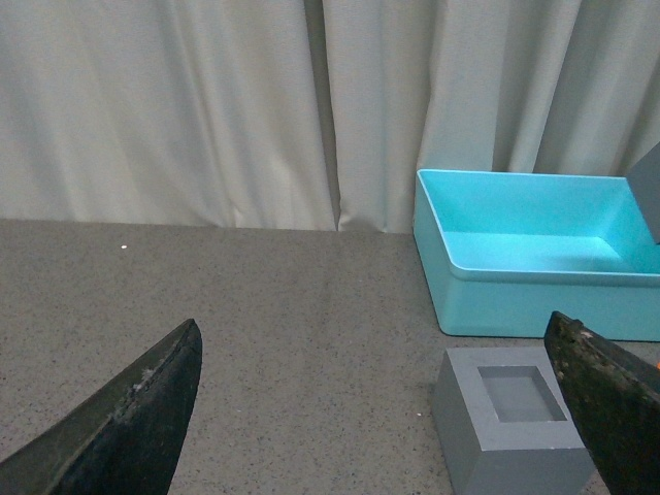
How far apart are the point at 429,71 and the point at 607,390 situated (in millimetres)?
522

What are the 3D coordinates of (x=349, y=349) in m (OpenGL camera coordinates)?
(0.021, -0.103, -0.443)

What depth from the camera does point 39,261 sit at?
22.37 inches

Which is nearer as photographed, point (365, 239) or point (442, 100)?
point (442, 100)

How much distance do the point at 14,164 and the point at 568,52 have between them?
792 mm

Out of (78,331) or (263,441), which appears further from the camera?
(78,331)

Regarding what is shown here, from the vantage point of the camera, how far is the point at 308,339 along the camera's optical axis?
17.87 inches

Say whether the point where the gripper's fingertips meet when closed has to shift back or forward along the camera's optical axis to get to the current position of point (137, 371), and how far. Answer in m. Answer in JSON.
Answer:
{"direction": "back", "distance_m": 0.024}

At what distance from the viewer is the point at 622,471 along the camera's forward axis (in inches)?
3.05

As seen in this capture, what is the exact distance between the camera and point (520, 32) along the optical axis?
505mm

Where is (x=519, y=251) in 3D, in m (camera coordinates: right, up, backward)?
(0.285, 0.004, -0.615)

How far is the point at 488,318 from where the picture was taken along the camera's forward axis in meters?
0.440

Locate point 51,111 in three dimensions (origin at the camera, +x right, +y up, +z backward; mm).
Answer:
(-386, 197, -565)

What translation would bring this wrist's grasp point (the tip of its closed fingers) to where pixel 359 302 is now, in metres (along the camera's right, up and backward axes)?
(0.027, -0.042, -0.409)

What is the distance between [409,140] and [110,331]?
452 millimetres

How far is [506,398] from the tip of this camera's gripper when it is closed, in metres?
0.277

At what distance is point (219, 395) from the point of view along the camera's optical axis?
15.38 inches

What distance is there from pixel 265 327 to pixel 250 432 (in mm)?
132

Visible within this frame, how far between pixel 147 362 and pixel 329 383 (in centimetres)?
34.5

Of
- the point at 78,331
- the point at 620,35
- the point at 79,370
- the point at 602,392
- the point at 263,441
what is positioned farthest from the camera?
the point at 620,35

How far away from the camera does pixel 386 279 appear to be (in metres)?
0.552

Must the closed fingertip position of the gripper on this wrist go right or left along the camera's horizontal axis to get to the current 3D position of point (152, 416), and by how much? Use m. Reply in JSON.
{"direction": "left", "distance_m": 0.043}

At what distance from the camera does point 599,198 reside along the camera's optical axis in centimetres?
61.4

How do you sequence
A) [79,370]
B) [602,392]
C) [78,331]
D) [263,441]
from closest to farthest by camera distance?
[602,392] → [263,441] → [79,370] → [78,331]

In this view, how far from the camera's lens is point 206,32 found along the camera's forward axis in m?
0.507

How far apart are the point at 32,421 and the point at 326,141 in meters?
0.458
